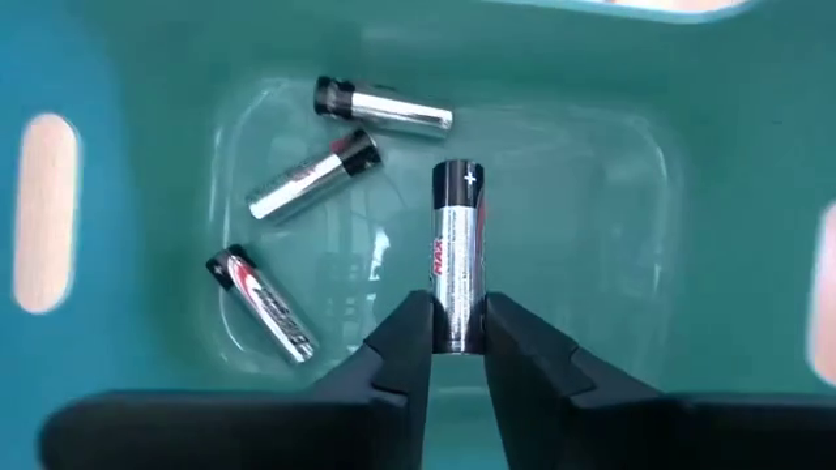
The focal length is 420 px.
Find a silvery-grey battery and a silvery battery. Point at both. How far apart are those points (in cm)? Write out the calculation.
Silvery-grey battery: pixel (372, 105), depth ≈ 14.2 cm
Silvery battery: pixel (230, 265), depth ≈ 14.3 cm
Offset in the image plane ≈ 7.3 cm
Depth offset = 14.3 - 14.2 = 0.1 cm
Distance = √(offset in the image plane² + depth offset²) = √(7.3² + 0.1²) = 7.3 cm
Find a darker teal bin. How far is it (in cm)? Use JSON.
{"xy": [645, 122], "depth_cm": 15.5}
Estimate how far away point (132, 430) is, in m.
0.04
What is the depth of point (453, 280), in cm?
9.5
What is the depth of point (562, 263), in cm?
15.9
